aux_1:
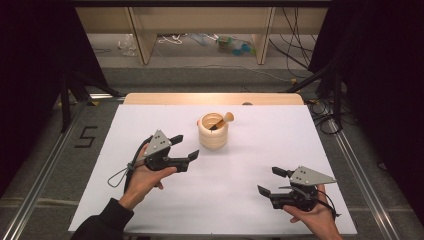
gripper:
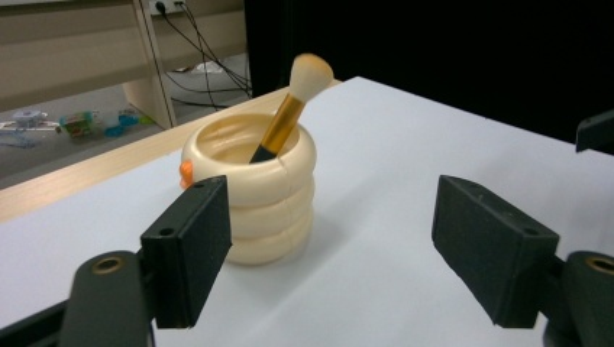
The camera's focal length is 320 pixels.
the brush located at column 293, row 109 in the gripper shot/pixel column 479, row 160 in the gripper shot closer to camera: The brush located at column 293, row 109 in the gripper shot.
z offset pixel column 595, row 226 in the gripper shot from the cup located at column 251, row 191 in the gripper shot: 98 millimeters.
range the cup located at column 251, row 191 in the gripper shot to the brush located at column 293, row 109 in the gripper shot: 69 millimeters.
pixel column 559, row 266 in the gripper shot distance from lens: 68 millimeters.
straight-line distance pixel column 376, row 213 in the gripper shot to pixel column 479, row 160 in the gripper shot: 177 millimeters.
